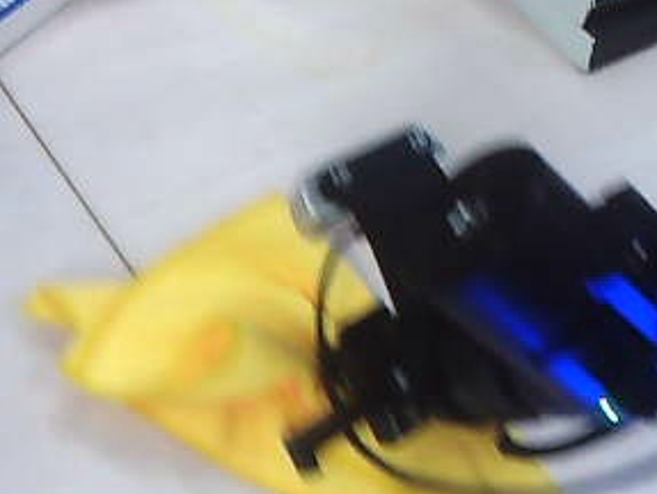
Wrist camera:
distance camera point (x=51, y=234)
57.1 cm
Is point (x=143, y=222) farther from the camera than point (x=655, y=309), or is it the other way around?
Point (x=143, y=222)
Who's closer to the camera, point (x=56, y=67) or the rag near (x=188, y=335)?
The rag near (x=188, y=335)
